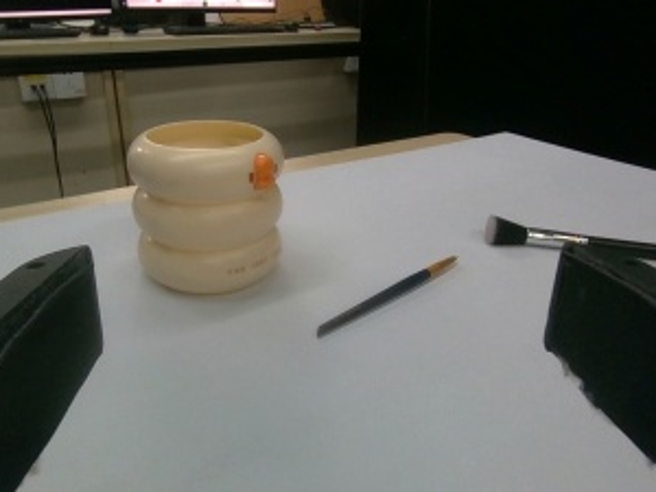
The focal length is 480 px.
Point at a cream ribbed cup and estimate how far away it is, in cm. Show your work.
Pixel: (206, 206)
Edges: (134, 207), (280, 207)
Size in the image = 280 - 134 = 146 px
Real size ~ 9.6 cm
Depth = focal length * real size / size in the image = 480 * 9.6 / 146 = 31.6 cm
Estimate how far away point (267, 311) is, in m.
0.31
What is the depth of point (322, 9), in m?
2.23
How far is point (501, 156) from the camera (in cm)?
61.1
